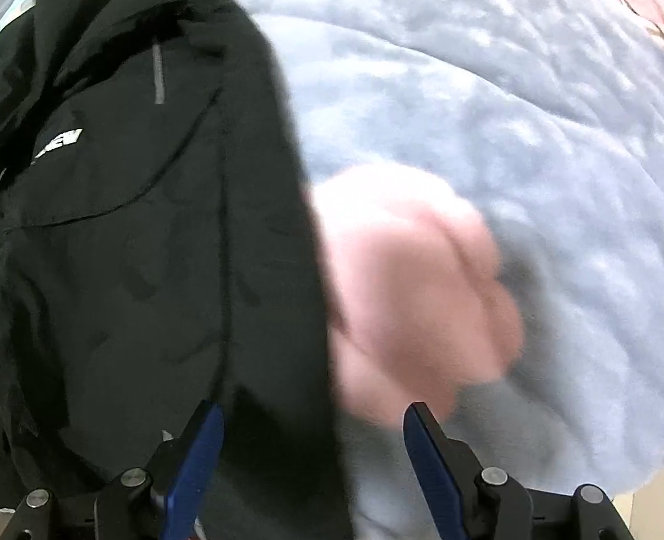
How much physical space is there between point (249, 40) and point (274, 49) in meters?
0.02

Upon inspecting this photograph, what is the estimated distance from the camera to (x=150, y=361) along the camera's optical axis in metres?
0.15

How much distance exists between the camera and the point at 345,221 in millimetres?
155

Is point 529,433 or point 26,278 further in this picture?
point 26,278

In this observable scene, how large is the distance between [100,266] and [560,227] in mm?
235

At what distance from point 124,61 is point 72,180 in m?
0.10

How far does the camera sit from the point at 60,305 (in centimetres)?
16.2

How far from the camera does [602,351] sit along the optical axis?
5.00 inches

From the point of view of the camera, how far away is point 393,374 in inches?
5.56

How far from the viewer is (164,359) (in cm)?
15.4

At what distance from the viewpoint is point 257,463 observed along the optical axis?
133mm

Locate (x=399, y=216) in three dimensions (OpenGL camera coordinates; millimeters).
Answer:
(29, 24, -152)

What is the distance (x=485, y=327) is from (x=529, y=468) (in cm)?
7.1

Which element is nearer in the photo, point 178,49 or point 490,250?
point 490,250

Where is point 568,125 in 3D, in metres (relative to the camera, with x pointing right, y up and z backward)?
(0.125, 0.081, -0.146)

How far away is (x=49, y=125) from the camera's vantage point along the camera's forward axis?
7.35 inches

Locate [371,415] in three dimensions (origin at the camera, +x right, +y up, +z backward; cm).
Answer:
(1.7, -6.1, -14.0)

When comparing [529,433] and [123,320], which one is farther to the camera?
[123,320]

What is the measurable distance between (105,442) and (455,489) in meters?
0.18

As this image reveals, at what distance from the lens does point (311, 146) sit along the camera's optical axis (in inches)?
6.48

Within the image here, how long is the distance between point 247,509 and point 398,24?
0.869 feet
